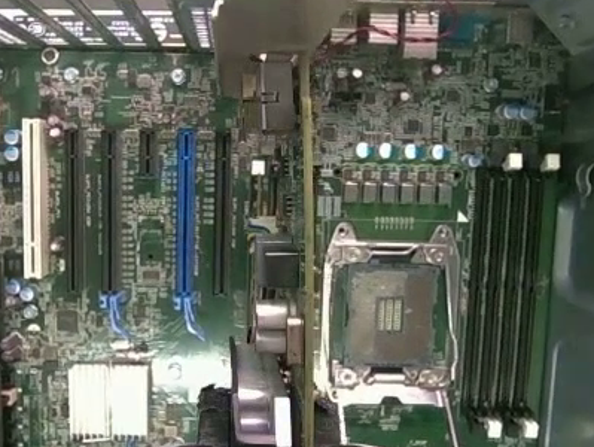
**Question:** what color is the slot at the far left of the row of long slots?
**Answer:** it's white, or slightly cream.

**Question:** what depth is point (372, 356) at
**Answer:** 33.7 cm.

**Question:** How much farther than point (45, 15) is point (322, 364) from the camera?
**Answer:** 9.6 cm.

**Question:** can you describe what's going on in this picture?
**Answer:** it's a view into an open computer case with a green circuit board inside. there are expansion slots on the left, a processor socket with a metal frame on the right, and memory slots next to it. the gripper comes up from the bottom near the middle.

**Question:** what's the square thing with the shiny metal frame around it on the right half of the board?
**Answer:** a cpu socket

